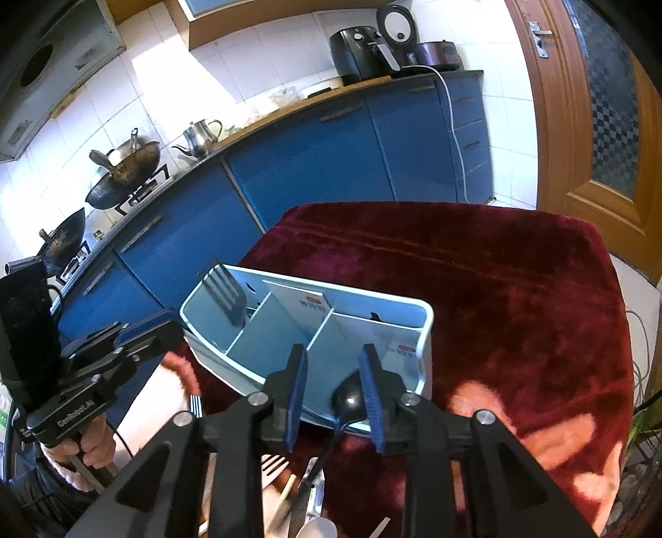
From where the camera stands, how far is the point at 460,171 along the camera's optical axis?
98.6 cm

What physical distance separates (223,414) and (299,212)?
1.555 feet

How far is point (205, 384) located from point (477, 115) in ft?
4.682

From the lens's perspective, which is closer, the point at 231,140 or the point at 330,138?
the point at 231,140

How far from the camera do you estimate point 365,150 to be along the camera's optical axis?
2.381 feet

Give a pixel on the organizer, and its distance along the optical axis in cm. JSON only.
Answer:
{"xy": [306, 331], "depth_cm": 21.5}

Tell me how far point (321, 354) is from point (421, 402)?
0.292ft

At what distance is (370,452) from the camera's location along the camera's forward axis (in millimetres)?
164

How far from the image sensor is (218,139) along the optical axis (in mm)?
835

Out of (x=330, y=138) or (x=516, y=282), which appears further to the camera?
(x=330, y=138)

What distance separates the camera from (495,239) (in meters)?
0.263

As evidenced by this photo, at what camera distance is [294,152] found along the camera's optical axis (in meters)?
0.627

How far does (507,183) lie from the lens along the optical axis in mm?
1087

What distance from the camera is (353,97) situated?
0.609 meters

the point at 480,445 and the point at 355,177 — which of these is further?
the point at 355,177

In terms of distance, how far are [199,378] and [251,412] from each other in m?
0.268

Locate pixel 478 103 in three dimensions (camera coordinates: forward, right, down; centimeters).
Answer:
(84.0, 71.6, -89.8)

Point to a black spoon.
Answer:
[350, 399]

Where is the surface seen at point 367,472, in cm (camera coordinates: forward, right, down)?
(15.3, 2.7, 13.9)
